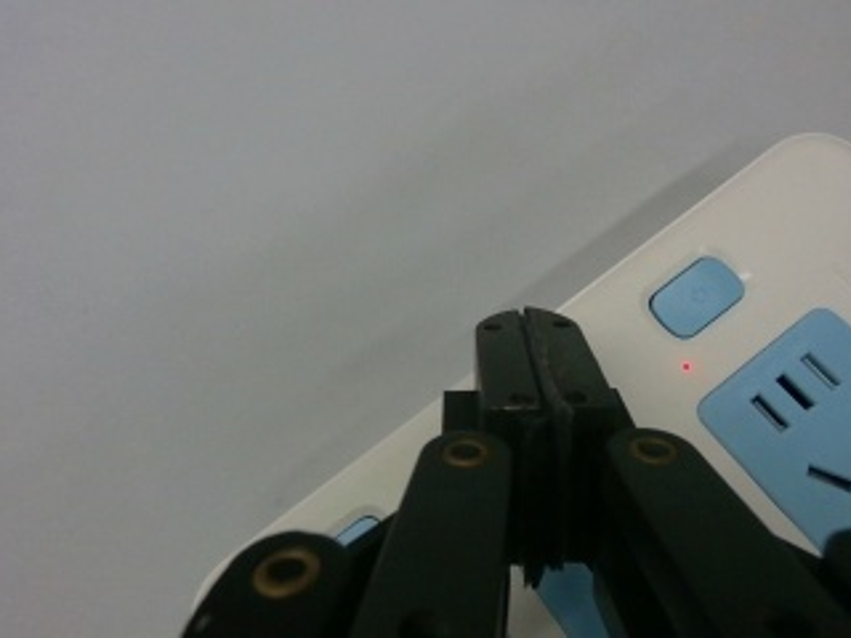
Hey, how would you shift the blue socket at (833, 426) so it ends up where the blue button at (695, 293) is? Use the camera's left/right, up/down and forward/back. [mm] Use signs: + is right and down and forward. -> [-21, -25, 12]
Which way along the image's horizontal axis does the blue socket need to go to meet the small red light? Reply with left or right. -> left
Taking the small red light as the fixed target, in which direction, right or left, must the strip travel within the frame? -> left
